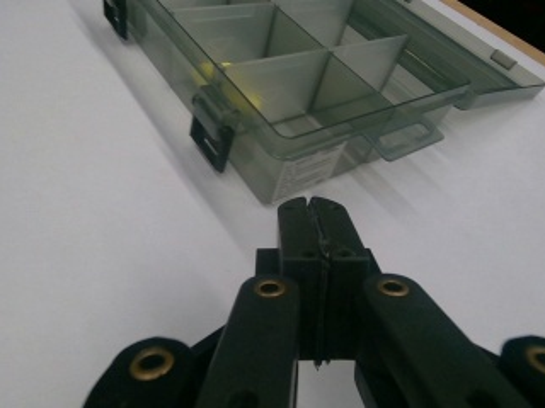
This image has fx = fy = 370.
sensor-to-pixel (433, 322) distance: 6.1 centimeters
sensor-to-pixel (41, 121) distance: 17.3 centimeters
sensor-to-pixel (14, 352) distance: 11.1 centimeters
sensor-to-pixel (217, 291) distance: 13.6 centimeters
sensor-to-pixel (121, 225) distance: 14.6 centimeters
